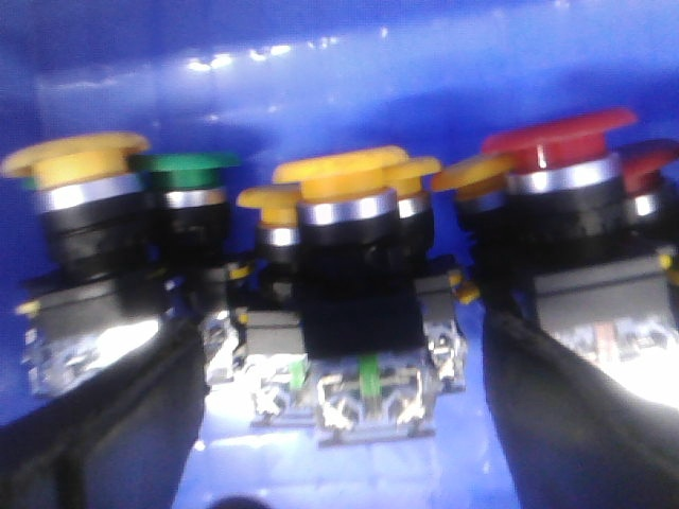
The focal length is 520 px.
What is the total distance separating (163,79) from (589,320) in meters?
0.165

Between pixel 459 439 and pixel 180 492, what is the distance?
11.4 cm

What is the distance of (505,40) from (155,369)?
6.20 inches

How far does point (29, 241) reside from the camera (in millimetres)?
185

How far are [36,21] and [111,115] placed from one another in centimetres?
4.4

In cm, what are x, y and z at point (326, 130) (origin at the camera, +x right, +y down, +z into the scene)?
(-0.5, -3.7, 19.1)

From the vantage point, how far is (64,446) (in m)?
0.064

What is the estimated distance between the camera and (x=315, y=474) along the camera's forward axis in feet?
0.682

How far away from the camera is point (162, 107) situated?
0.198 m

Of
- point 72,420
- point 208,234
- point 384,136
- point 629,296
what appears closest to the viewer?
point 72,420

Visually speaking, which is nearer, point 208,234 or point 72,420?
point 72,420

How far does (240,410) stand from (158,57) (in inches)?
5.52

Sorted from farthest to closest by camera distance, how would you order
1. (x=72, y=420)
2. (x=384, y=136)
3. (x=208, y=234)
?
(x=384, y=136) → (x=208, y=234) → (x=72, y=420)

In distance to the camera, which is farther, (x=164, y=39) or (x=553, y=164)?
(x=164, y=39)

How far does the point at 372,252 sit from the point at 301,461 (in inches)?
4.51

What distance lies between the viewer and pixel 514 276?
145 millimetres

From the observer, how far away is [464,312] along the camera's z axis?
19.1 centimetres

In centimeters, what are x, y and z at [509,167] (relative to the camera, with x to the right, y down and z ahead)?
(4.7, -1.8, 14.5)

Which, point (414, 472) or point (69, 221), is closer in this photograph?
point (69, 221)

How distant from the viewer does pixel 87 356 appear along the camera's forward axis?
145 millimetres

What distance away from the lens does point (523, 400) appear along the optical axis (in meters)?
0.098

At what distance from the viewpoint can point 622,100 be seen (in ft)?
0.592

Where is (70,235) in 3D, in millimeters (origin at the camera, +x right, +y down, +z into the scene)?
(-73, 1, 142)
